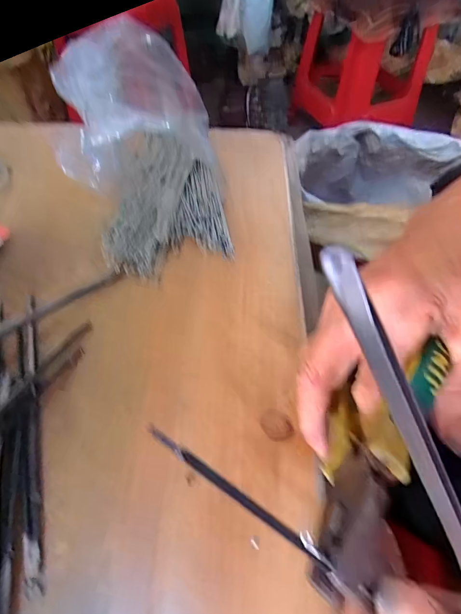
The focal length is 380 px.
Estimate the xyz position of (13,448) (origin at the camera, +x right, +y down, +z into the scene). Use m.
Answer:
(-0.124, 0.081, 0.213)

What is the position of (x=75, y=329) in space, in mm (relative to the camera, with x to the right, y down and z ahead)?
(-110, 16, 266)

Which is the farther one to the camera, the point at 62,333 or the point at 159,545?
the point at 62,333

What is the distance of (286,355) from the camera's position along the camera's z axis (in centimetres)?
26.1

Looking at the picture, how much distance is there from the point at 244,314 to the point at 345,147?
0.530m

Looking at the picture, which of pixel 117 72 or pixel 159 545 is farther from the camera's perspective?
pixel 117 72

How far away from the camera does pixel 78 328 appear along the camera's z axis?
267mm

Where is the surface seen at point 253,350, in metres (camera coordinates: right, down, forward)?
(0.016, 0.030, 0.261)

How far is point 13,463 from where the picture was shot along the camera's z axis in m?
0.210

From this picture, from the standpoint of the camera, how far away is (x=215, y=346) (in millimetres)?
264

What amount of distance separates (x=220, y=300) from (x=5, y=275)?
0.560 feet

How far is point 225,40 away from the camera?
5.266ft

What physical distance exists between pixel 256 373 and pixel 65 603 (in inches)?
6.11

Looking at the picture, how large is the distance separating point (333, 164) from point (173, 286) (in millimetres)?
508

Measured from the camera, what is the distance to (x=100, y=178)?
1.045ft

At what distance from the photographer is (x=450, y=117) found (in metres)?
1.816

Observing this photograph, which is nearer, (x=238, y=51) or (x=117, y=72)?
(x=117, y=72)

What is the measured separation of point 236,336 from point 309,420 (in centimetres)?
9.1

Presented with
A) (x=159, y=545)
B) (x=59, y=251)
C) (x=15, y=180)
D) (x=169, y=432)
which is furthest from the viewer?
(x=15, y=180)

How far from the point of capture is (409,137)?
598mm

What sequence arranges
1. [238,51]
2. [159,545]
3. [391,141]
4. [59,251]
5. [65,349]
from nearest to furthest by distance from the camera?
1. [159,545]
2. [65,349]
3. [59,251]
4. [391,141]
5. [238,51]

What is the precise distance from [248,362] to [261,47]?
191.3 centimetres

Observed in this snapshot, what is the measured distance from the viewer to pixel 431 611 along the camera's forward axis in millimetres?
112
